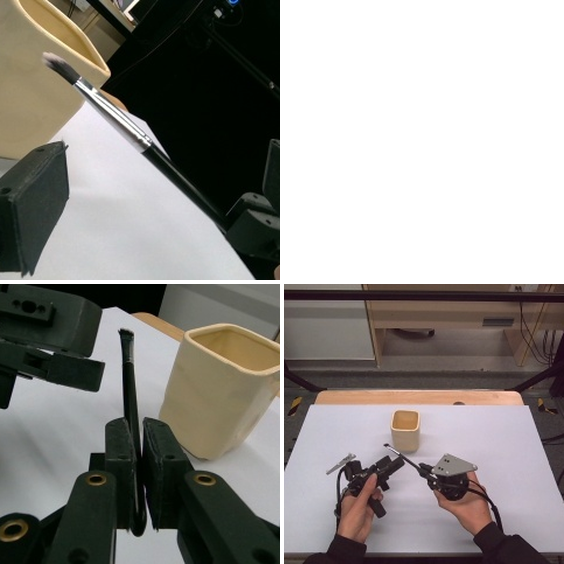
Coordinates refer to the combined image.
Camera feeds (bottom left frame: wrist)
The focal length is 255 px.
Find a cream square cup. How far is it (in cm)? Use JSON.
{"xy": [228, 389], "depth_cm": 20.1}
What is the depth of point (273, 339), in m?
1.254
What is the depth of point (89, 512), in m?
0.057
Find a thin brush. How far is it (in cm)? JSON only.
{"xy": [128, 372], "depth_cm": 14.2}
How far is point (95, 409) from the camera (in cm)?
30.5
